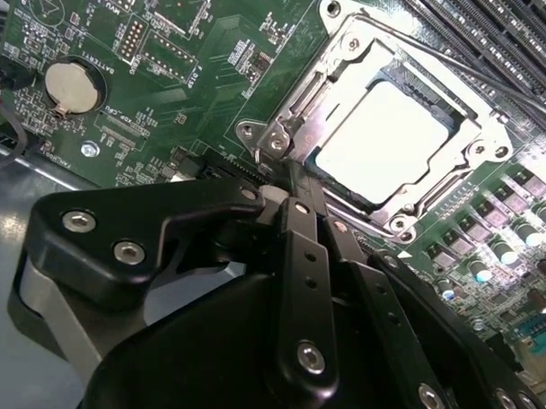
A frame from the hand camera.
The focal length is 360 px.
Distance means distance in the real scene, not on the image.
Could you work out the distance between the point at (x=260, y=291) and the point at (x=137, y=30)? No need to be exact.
110mm
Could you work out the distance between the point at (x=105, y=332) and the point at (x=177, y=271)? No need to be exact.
35mm
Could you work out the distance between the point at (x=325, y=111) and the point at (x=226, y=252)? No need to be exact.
69mm
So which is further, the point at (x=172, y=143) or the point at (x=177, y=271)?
The point at (x=172, y=143)
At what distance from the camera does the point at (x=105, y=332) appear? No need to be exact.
65mm
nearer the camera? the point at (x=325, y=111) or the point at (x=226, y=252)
The point at (x=226, y=252)
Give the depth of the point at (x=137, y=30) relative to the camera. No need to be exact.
132mm
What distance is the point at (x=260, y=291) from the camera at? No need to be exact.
83mm
